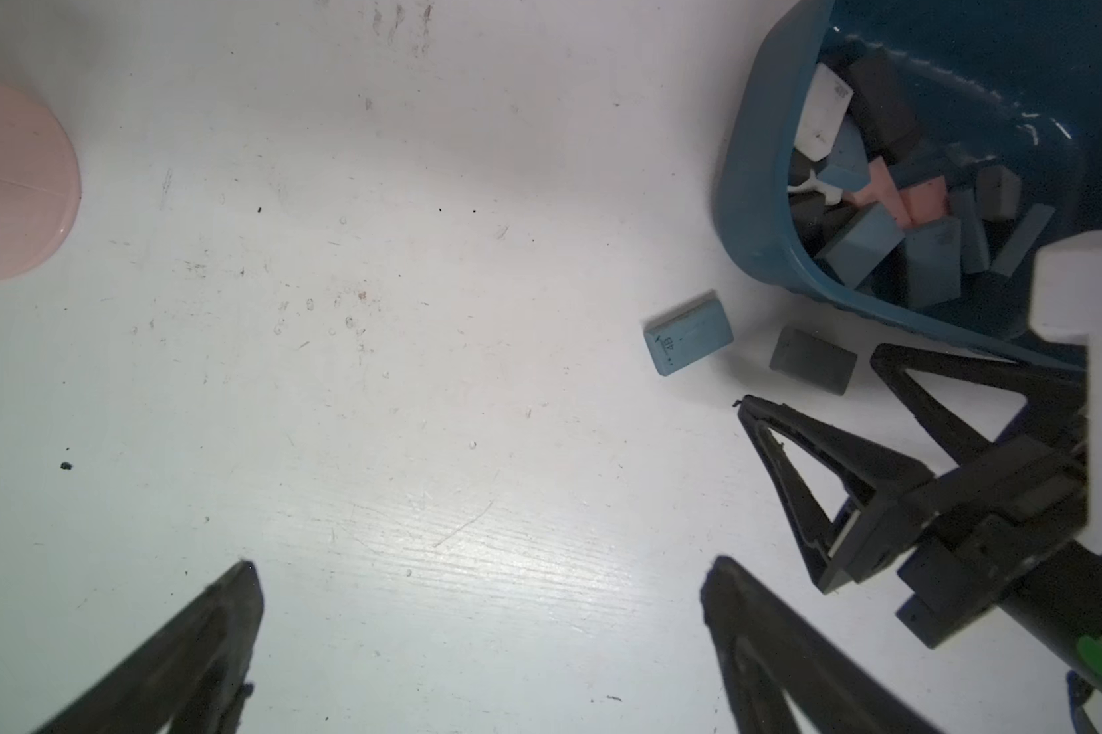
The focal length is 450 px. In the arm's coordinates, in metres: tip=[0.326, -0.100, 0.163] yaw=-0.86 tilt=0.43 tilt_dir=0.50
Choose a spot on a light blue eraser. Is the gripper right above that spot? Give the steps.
Light blue eraser: at (965, 206)
Where the gripper would land: (460, 413)
Error right in the picture ≈ 0.283 m
Error up in the picture ≈ 0.106 m
Picture right, in the arm's axes = (cos(yaw), sin(yaw)) = (cos(-0.86), sin(-0.86)) = (0.652, -0.758)
Picture up, in the arm's axes = (-sin(yaw), cos(yaw)) = (0.758, 0.652)
Move = error right · picture right + error up · picture up = 0.283 · (0.652, -0.758) + 0.106 · (0.758, 0.652) = (0.265, -0.145) m
Target = tip + move = (0.326, -0.100) + (0.265, -0.145) = (0.591, -0.245) m
Distance to move = √(0.265² + (-0.145)²) = 0.302 m
Lined up (within 0.02 m)? 0.302 ≥ 0.02, so no
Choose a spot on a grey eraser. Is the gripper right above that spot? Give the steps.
Grey eraser: at (809, 359)
Where the gripper would land: (460, 413)
Error right in the picture ≈ 0.202 m
Error up in the picture ≈ 0.025 m
Picture right, in the arm's axes = (cos(yaw), sin(yaw)) = (cos(-0.86), sin(-0.86)) = (0.652, -0.758)
Picture up, in the arm's axes = (-sin(yaw), cos(yaw)) = (0.758, 0.652)
Move = error right · picture right + error up · picture up = 0.202 · (0.652, -0.758) + 0.025 · (0.758, 0.652) = (0.151, -0.137) m
Target = tip + move = (0.326, -0.100) + (0.151, -0.137) = (0.477, -0.237) m
Distance to move = √(0.151² + (-0.137)²) = 0.204 m
Lined up (within 0.02 m)? 0.204 ≥ 0.02, so no
